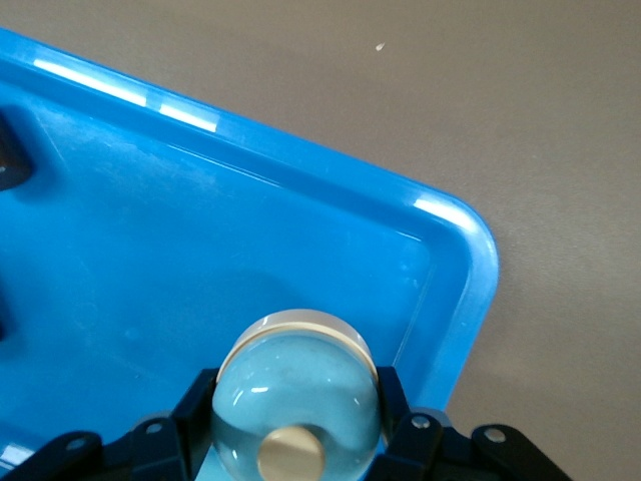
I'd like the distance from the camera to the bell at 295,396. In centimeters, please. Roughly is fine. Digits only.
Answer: 11
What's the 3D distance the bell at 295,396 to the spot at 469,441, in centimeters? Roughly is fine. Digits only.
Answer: 5
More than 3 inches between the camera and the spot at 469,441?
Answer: yes
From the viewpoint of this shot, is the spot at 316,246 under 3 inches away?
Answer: no
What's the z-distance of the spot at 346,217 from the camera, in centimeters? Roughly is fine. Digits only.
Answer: 21
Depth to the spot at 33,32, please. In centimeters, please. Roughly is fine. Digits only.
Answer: 21
